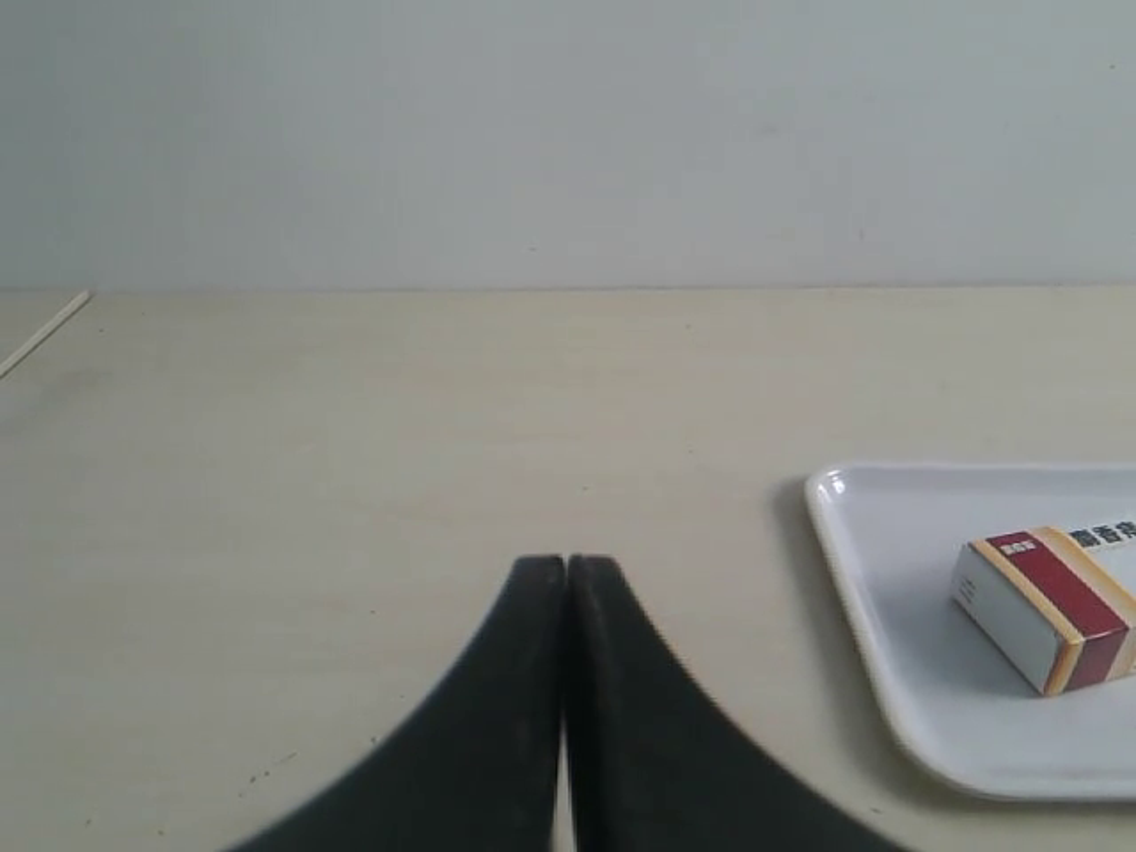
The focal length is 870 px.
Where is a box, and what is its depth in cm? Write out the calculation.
Location: (1049, 611)
Endpoints: (1041, 527), (1056, 693)
Size in the image = √((1056 − 1041)² + (693 − 527)²) = 167 px
Actual size ≈ 6.5 cm
Distance = focal length × actual size / size in the image = 870 × 6.5 / 167 = 33.9 cm
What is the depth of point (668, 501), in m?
0.45
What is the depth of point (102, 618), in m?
0.39
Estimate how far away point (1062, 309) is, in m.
0.65
